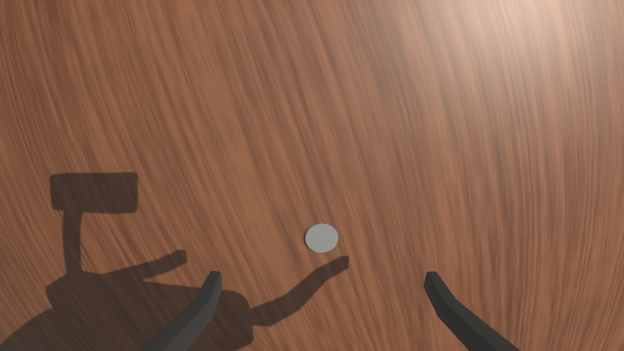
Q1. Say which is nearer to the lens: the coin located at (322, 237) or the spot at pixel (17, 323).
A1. The coin located at (322, 237) and the spot at pixel (17, 323) differ in depth, and the closer of them is the coin located at (322, 237).

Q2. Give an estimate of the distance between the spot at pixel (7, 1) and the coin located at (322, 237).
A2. The actual distance between the spot at pixel (7, 1) and the coin located at (322, 237) is close to 0.294 m.

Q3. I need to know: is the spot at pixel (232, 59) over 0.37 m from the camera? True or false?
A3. False

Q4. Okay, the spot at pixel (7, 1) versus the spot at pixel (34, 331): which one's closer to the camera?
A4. Measured from the camera, the closer of the spot at pixel (7, 1) and the spot at pixel (34, 331) is the spot at pixel (7, 1).

